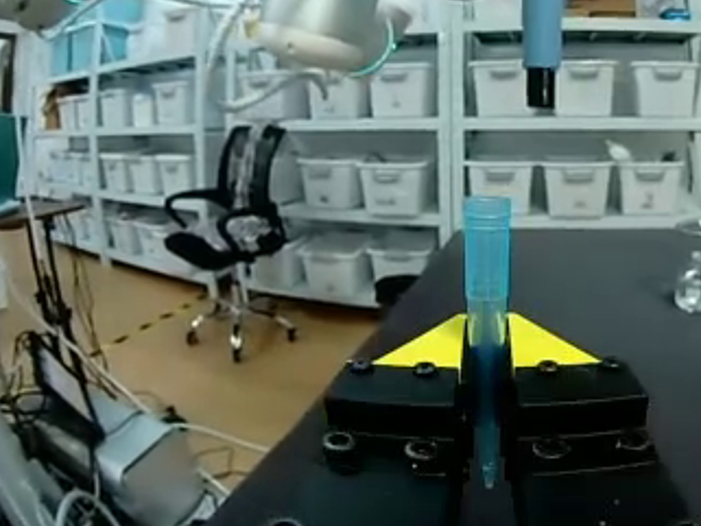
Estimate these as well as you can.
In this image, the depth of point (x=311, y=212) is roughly 86.9 in.
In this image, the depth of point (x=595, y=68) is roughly 59.1 in.
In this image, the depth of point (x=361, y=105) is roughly 79.0 in.
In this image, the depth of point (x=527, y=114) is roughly 66.8 in.
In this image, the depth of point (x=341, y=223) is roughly 99.7 in.
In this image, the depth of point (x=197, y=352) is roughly 77.9 in.
